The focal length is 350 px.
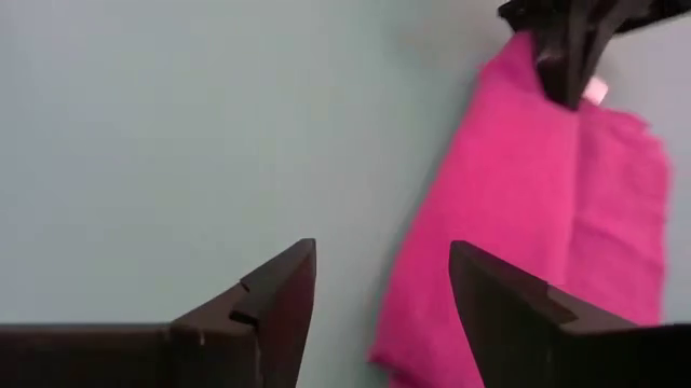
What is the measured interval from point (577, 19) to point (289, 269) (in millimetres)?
250

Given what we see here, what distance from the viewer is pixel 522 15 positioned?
0.780 feet

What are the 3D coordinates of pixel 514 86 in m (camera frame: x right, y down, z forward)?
(0.112, -0.075, 0.238)

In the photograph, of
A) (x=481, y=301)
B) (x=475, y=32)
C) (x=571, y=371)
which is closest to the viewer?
(x=571, y=371)

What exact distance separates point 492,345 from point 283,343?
0.156ft

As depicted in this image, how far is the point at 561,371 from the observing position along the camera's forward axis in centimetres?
5.8

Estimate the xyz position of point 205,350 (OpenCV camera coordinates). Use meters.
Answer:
(-0.018, 0.019, 0.043)

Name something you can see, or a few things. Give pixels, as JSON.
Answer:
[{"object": "small white tag", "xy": [594, 92]}]

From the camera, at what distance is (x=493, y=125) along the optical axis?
8.86 inches

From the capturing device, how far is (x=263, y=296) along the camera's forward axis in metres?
0.069

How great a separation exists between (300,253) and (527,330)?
5.6 centimetres

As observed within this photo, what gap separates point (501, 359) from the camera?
76mm

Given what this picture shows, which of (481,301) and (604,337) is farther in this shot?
(481,301)

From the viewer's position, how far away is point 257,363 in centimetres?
6.0

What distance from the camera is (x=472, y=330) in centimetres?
9.0

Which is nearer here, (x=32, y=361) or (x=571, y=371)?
(x=32, y=361)

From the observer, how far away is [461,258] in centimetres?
9.5
